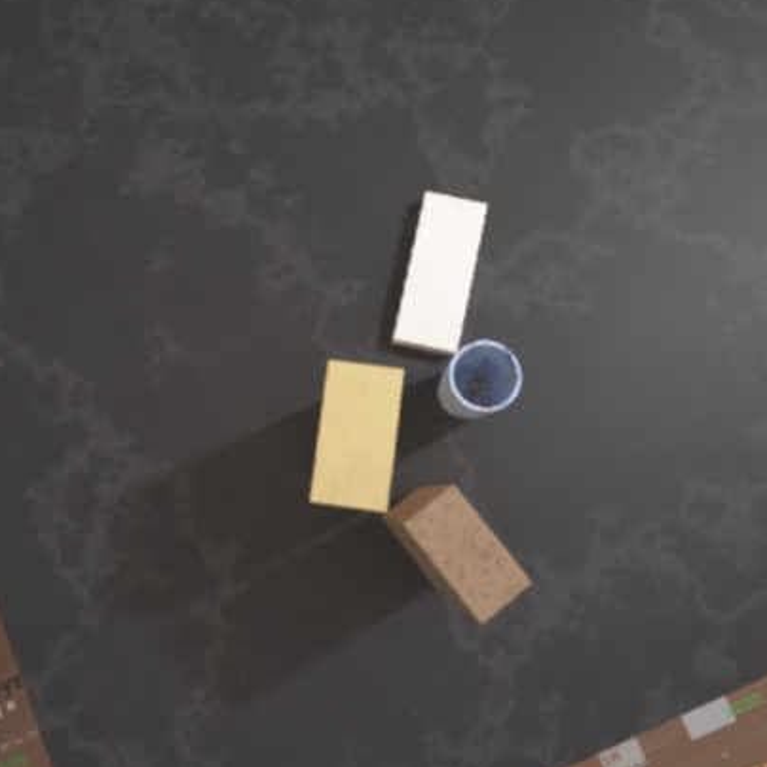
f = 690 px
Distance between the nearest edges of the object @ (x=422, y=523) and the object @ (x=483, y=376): 2.2 in
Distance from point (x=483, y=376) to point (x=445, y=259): 3.5 in
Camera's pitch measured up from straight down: 10°
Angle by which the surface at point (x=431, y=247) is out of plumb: 90°
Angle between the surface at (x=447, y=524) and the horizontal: 0°
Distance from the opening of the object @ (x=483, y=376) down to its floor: 2.6 in
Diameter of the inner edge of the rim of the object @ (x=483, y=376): 1.6 in
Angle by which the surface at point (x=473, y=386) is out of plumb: 89°
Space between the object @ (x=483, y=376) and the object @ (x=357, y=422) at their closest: 1.5 in
